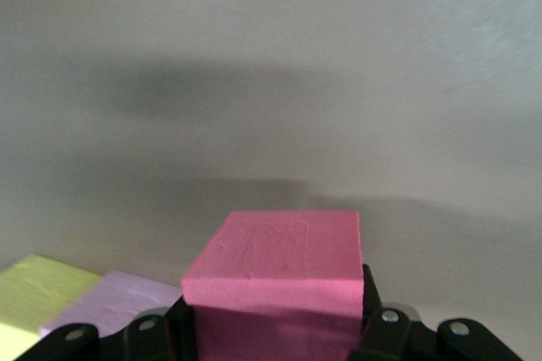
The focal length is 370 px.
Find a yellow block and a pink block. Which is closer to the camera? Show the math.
Yellow block: pixel (39, 286), depth ≈ 24.9 cm
Pink block: pixel (272, 289), depth ≈ 11.1 cm
Compare the depths: 11.1 < 24.9
Answer: pink block
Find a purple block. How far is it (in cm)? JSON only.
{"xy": [120, 296], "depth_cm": 24.6}
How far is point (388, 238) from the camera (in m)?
0.233
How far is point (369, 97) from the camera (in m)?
0.214
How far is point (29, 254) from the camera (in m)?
0.279
